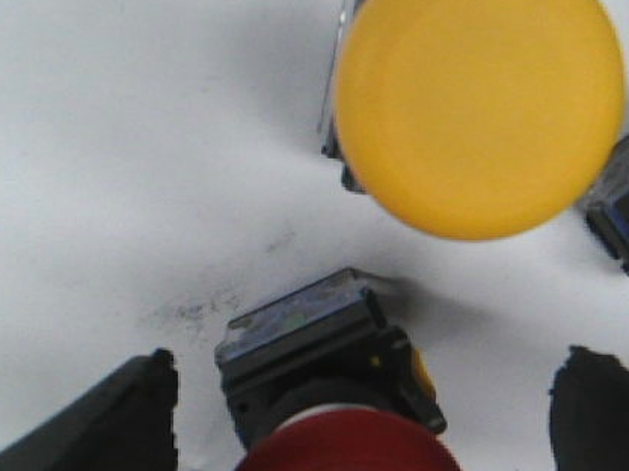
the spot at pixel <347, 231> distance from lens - 6.9 inches.
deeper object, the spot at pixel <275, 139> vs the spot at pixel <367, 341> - The spot at pixel <275, 139>.
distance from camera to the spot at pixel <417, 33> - 3.6 inches.
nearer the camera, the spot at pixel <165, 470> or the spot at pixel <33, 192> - The spot at pixel <165, 470>.
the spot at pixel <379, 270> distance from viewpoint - 7.0 inches.
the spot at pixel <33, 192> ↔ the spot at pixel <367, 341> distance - 3.2 inches.
